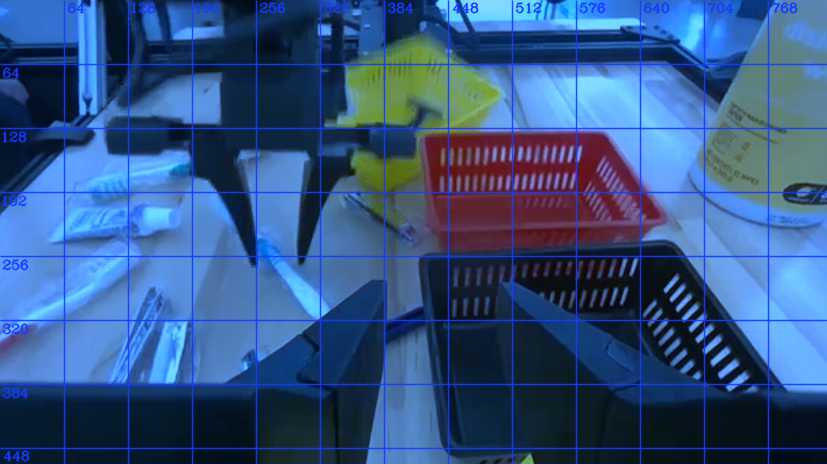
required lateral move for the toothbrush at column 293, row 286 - Left
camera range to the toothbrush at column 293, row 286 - 300 mm
